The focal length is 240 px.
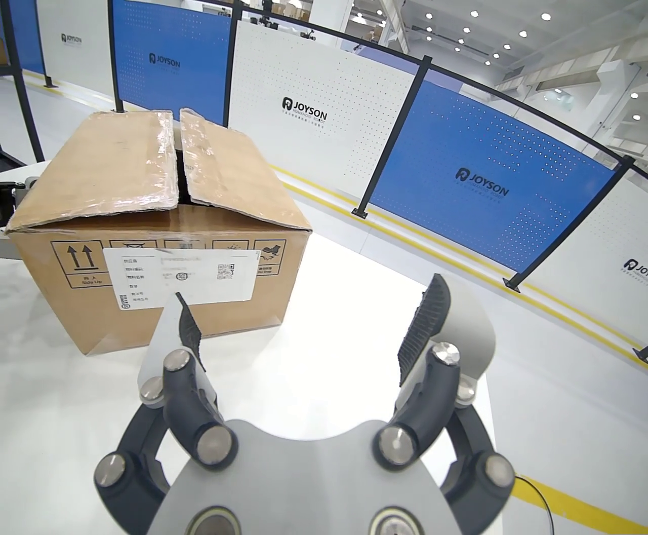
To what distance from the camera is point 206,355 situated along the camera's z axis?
0.997 ft

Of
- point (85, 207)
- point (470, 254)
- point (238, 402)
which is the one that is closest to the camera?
point (85, 207)

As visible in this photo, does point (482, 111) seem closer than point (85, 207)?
No

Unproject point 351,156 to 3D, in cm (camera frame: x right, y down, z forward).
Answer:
(32.3, -99.5, 212.8)

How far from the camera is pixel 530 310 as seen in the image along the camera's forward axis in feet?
6.591

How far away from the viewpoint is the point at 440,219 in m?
2.104

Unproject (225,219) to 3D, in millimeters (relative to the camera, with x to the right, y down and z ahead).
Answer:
(-84, -46, 230)

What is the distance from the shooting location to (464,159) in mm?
1778

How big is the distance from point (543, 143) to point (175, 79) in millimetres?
3085

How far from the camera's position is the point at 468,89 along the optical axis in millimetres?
1583

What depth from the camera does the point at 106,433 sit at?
223mm

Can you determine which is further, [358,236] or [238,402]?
[358,236]

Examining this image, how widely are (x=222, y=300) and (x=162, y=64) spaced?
2.994 meters

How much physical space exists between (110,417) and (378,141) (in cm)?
223.7

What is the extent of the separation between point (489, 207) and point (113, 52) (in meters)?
3.734

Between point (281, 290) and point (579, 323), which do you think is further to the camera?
point (579, 323)

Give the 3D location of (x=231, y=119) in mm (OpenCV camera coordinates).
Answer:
(-797, -1443, 2288)

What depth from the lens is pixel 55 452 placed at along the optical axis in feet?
0.659

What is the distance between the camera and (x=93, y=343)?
253mm

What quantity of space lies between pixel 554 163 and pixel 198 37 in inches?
116.05

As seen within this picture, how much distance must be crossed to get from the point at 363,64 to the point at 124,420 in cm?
229.6

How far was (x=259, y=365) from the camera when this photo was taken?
310mm

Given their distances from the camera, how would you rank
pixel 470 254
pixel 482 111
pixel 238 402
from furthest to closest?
pixel 470 254, pixel 482 111, pixel 238 402
